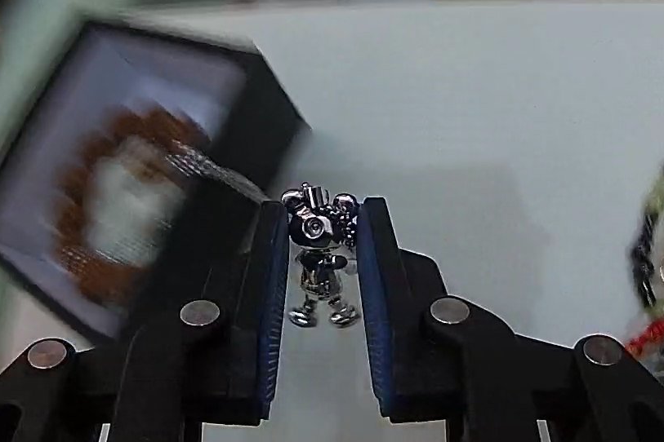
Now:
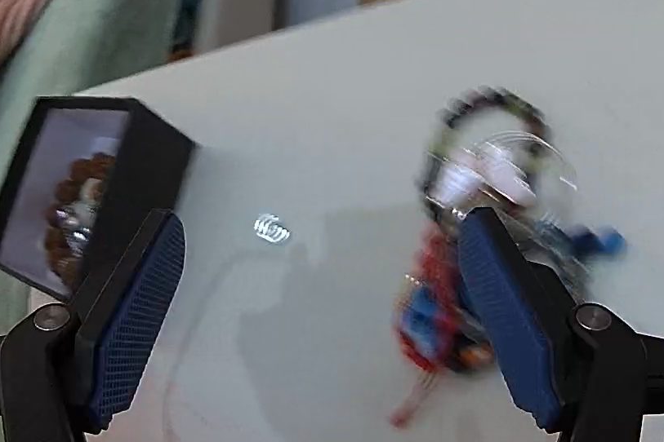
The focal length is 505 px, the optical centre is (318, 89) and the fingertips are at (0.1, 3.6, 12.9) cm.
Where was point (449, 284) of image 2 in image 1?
out of view
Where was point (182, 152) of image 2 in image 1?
[288, 127]
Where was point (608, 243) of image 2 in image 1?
out of view
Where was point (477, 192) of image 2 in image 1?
out of view
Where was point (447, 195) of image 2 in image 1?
out of view
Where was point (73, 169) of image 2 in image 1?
[108, 119]
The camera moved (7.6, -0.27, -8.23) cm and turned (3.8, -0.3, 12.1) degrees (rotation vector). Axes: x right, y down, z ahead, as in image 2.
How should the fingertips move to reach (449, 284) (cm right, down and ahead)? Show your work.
In image 1: out of view, so can't triangulate
Estimated depth ~ 17.6 cm
Right of the camera ~ 4.9 cm
Down from the camera ~ 7.4 cm
Offset = (right, down, depth) - fingertips = (4.9, 7.4, 17.6) - (0.1, 3.6, 12.9) = (4.8, 3.8, 4.7) cm
Would the fingertips close on that exact spot? no
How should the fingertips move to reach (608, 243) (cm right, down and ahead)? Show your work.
In image 1: out of view, so can't triangulate
Estimated depth ~ 17.0 cm
Right of the camera ~ 11.5 cm
Down from the camera ~ 6.1 cm
Offset = (right, down, depth) - fingertips = (11.5, 6.1, 17.0) - (0.1, 3.6, 12.9) = (11.4, 2.5, 4.1) cm
Would the fingertips close on that exact spot? no
